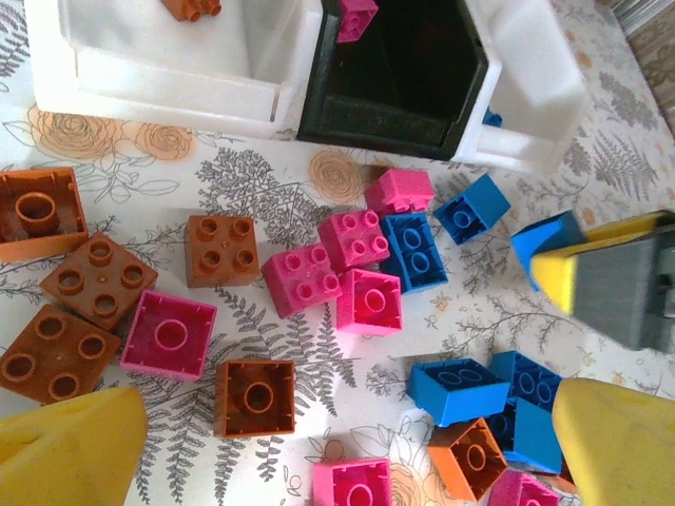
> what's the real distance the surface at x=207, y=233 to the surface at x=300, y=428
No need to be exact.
Approximately 11 cm.
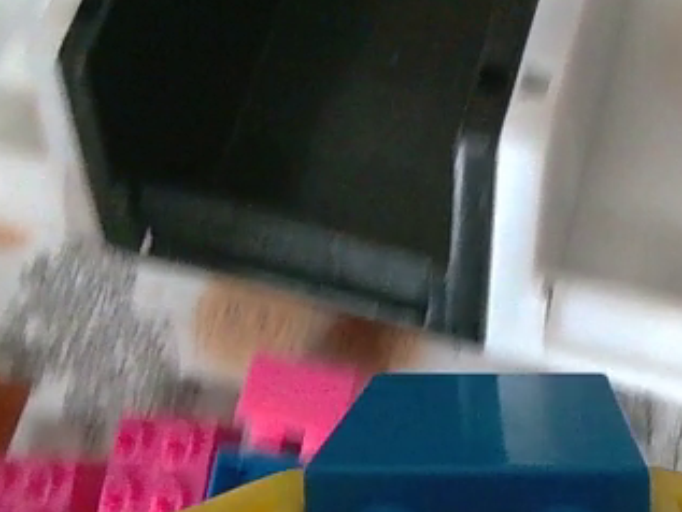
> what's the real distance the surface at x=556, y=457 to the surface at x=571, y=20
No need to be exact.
Approximately 14 cm.
